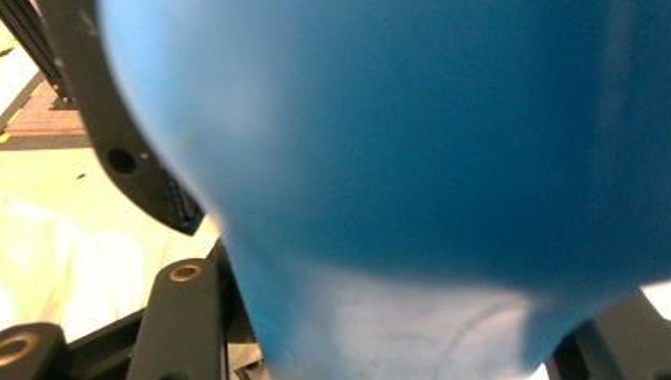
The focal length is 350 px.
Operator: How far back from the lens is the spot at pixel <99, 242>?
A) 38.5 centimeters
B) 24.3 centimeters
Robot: A)
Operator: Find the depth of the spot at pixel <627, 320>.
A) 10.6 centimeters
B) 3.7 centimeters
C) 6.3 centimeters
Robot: C)
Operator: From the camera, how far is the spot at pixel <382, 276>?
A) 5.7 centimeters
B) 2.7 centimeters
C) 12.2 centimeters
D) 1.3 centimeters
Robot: A)
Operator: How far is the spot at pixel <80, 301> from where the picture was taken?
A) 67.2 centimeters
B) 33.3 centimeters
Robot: B)
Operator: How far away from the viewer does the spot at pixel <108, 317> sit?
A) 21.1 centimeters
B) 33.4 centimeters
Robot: B)
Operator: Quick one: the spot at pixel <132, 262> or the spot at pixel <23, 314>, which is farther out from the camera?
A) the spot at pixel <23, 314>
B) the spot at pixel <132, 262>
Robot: B)
